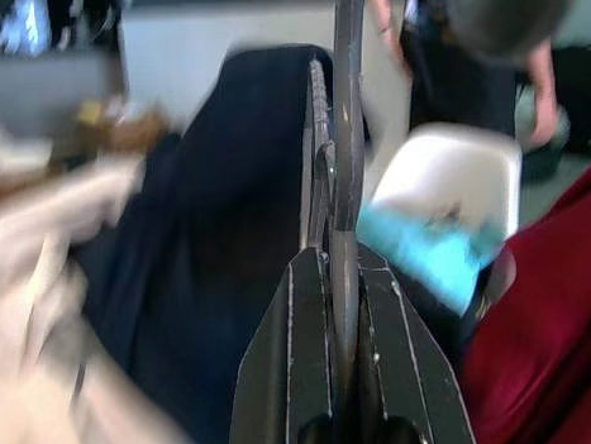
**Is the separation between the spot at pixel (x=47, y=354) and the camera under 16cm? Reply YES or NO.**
NO.

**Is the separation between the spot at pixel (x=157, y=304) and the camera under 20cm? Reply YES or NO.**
NO.

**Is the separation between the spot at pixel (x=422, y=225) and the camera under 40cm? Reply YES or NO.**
NO.

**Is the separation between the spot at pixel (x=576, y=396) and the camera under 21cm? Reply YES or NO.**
NO.

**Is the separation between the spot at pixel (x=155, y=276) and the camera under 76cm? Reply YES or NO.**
YES.

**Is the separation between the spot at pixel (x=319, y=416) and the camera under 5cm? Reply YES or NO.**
NO.

